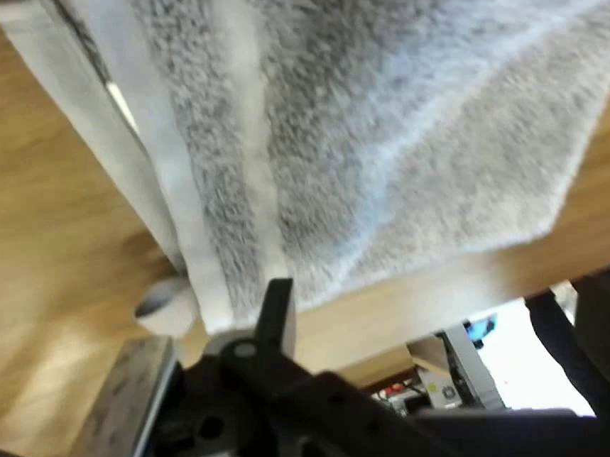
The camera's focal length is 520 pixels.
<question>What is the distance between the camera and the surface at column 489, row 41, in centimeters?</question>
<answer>~16.8 cm</answer>
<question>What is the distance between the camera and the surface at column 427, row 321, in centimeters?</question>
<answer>~32.9 cm</answer>
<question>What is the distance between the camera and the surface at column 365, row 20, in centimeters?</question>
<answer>~15.3 cm</answer>
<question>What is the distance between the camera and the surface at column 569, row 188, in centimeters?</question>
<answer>~24.9 cm</answer>
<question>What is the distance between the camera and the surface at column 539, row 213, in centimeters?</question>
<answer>~25.2 cm</answer>
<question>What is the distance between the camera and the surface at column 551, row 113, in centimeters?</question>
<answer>~20.2 cm</answer>
